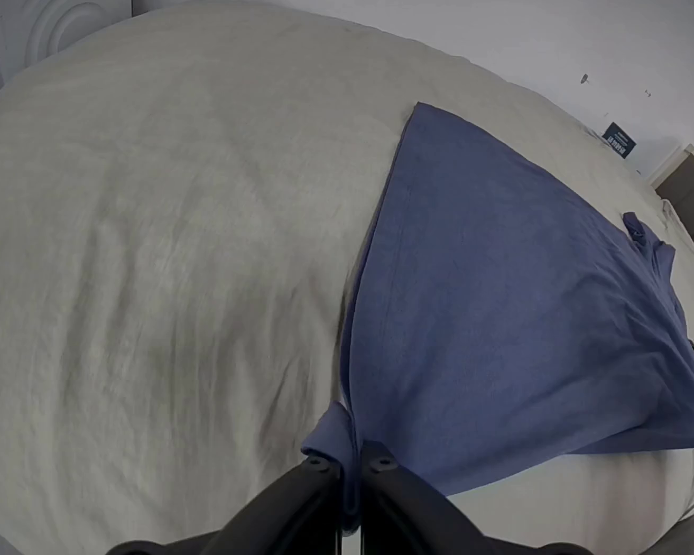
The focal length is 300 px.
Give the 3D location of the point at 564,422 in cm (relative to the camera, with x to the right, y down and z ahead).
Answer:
(16.6, 10.5, 16.9)

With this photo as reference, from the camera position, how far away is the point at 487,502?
13.8cm

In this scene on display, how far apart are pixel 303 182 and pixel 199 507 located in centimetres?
21.8

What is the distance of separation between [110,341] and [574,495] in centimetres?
34.6

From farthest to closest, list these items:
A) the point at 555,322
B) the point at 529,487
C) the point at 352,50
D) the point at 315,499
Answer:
the point at 352,50, the point at 555,322, the point at 529,487, the point at 315,499

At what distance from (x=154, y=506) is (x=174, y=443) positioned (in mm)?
36

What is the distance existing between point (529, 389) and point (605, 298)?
0.177m

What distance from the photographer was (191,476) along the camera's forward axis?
110 mm

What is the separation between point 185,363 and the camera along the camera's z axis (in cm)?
13.7

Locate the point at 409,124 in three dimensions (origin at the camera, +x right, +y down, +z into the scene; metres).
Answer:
(0.068, -0.173, 0.306)

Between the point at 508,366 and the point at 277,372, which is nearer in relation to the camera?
the point at 277,372

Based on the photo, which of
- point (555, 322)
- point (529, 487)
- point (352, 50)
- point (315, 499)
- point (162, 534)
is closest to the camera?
point (315, 499)

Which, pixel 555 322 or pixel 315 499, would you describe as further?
pixel 555 322

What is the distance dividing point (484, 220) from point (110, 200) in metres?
0.305

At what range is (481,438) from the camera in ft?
0.504

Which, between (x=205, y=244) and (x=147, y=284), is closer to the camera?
(x=147, y=284)

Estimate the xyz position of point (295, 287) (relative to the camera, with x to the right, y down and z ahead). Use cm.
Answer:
(-3.0, 0.6, 17.3)

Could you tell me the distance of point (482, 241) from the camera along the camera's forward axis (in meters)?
0.234

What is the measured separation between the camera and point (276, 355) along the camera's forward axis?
0.496ft

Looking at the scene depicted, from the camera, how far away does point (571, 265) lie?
259mm

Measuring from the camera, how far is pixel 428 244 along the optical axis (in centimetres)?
21.4

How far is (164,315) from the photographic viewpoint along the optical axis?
146 millimetres

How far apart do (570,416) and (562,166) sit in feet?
1.439
